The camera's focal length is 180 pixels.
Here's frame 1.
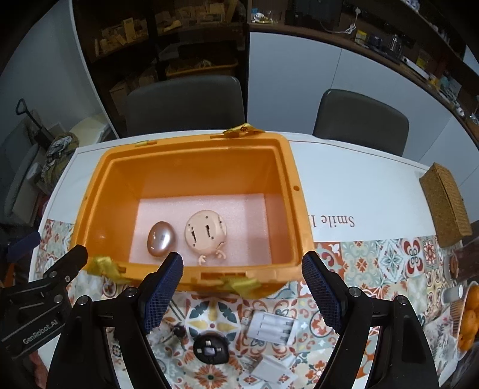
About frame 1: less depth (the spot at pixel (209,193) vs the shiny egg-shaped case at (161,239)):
shiny egg-shaped case at (161,239)
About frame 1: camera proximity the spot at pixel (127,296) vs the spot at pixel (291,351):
spot at pixel (127,296)
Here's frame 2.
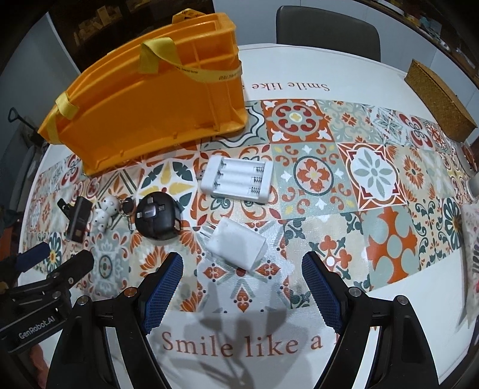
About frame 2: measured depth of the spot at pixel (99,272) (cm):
18.5
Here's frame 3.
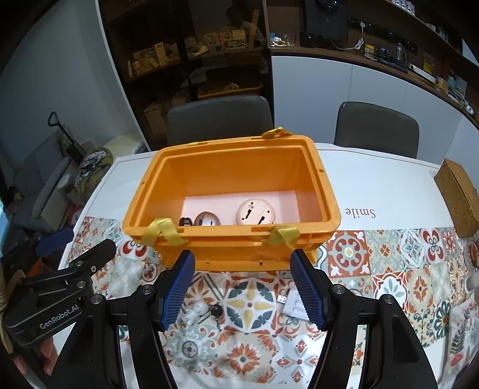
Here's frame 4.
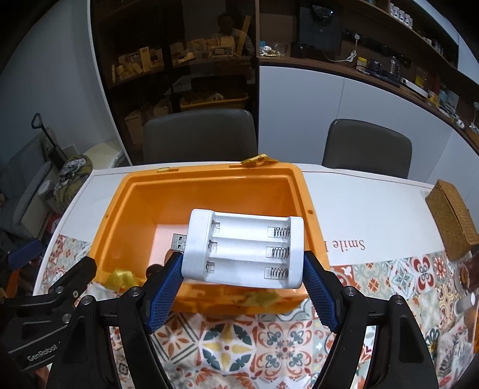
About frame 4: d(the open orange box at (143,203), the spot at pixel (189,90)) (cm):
107.2
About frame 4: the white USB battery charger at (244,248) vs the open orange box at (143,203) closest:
white USB battery charger
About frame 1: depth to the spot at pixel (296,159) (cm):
41.6
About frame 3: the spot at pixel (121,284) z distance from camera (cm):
31.6
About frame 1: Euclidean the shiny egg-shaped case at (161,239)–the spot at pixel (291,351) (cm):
28.5
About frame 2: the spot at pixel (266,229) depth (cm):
18.8
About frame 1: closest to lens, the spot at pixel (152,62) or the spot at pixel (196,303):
spot at pixel (196,303)
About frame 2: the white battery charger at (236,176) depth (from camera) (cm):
20.5
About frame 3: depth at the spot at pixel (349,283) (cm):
27.3
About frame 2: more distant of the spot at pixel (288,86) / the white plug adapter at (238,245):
spot at pixel (288,86)
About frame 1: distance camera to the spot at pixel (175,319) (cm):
25.0
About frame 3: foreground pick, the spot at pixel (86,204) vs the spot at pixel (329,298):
spot at pixel (329,298)
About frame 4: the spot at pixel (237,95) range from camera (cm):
89.8
